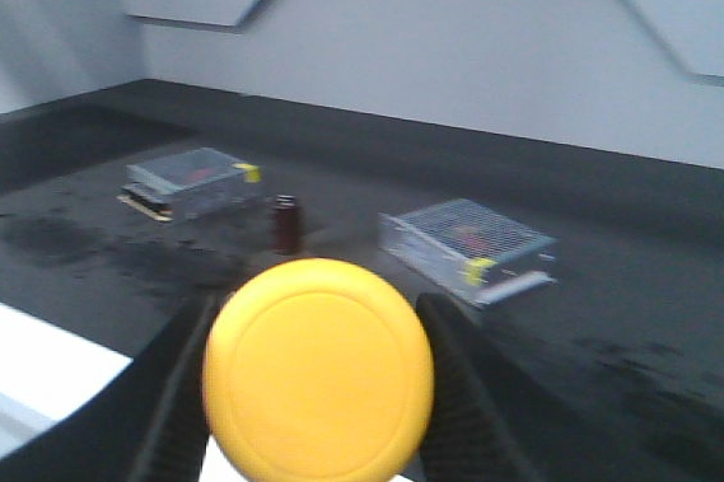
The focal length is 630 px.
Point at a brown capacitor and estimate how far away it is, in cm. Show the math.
Pixel: (285, 224)
Endpoints: (286, 196), (286, 253)
Size in pixels = 253 - 196 = 57 px
Physical size: about 5.6 cm
Distance from the camera = focal length * physical size / size in pixels = 630 * 5.6 / 57 = 61.9 cm
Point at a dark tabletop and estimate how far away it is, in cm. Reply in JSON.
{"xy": [622, 321], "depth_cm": 52.0}
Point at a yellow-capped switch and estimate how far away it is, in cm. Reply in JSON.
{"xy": [317, 378], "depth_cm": 9.6}
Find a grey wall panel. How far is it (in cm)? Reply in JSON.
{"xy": [419, 41], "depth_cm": 101.5}
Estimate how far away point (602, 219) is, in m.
0.709
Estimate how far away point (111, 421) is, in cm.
7.6
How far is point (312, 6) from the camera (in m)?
1.082
